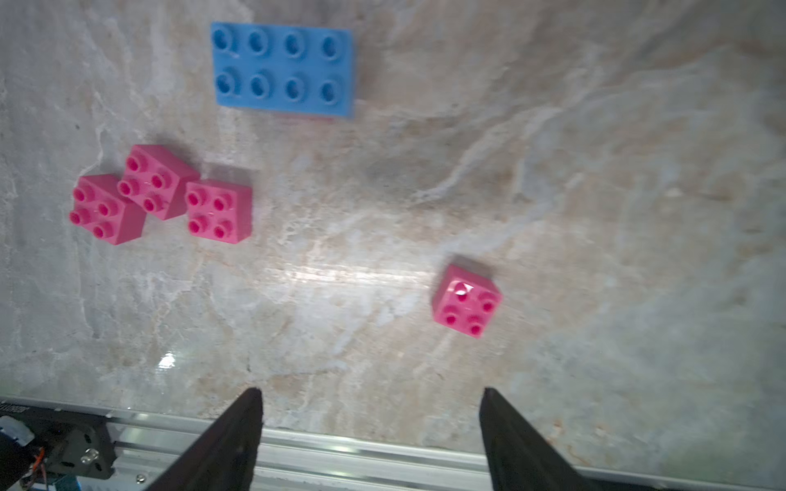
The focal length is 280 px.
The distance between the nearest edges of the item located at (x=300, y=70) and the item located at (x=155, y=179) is 56 mm.
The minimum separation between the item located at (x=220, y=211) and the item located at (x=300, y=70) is 43 mm.
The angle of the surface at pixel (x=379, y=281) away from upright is 90°.
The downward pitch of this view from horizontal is 72°.
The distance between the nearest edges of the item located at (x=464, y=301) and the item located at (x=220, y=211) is 125 mm.
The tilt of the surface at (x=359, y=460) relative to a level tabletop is 0°.
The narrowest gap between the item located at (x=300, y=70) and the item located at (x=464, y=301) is 97 mm.
